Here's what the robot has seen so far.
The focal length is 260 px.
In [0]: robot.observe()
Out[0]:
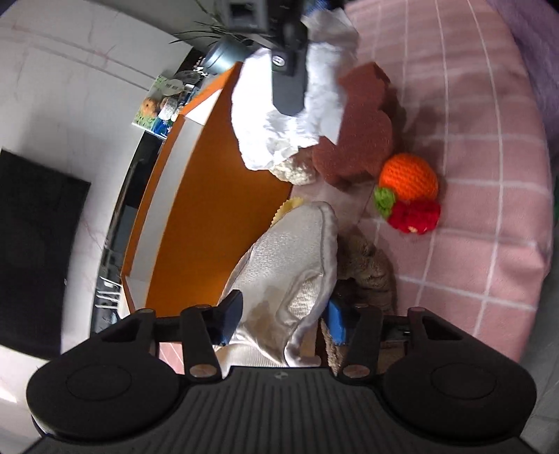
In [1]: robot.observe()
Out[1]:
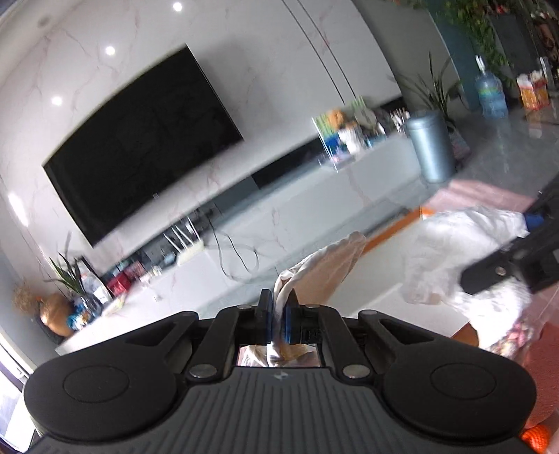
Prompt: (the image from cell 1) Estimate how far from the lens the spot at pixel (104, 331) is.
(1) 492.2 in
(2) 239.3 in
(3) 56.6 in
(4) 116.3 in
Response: (3)

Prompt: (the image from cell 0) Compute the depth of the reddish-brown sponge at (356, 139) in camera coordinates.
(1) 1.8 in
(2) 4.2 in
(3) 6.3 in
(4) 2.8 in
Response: (3)

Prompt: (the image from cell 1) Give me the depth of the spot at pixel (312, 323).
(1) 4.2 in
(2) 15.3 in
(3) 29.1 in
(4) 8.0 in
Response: (1)

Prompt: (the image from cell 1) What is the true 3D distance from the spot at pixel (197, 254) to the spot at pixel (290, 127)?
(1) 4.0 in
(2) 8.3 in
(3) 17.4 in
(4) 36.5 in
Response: (4)

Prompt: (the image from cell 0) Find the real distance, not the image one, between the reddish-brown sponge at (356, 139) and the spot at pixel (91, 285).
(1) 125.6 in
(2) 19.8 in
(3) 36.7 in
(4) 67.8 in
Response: (4)

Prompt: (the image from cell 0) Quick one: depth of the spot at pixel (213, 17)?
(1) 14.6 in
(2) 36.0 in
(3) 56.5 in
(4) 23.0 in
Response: (3)

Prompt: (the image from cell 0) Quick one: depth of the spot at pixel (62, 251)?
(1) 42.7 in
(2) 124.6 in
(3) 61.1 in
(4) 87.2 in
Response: (1)

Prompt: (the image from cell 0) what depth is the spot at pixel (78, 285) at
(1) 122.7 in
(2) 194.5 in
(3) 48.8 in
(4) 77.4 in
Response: (3)

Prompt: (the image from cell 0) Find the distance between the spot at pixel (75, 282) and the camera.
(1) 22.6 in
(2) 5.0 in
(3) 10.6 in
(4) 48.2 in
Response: (4)

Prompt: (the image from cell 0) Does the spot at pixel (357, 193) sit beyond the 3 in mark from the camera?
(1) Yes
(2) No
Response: (1)

